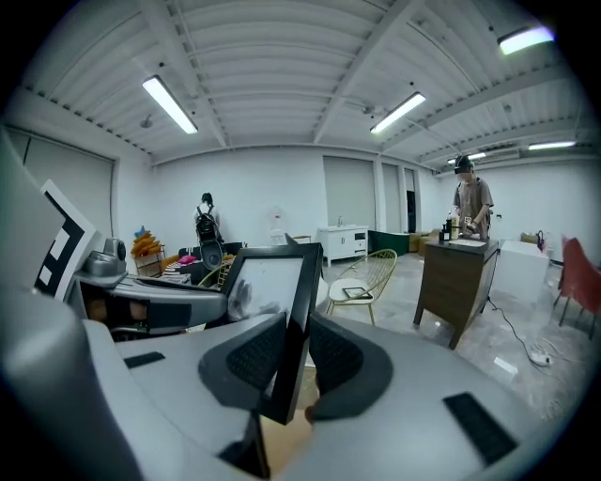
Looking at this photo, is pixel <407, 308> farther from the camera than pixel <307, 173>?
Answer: no
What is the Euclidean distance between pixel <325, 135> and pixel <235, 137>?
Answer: 1.9 m
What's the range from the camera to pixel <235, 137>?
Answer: 2.4 m
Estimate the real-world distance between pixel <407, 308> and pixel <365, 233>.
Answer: 1.9 m
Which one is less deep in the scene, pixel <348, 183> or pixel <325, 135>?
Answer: pixel <325, 135>
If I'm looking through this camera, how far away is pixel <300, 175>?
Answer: 2.9 m
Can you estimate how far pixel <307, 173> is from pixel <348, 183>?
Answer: 1.1 m
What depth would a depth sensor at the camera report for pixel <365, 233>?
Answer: 2.9 m
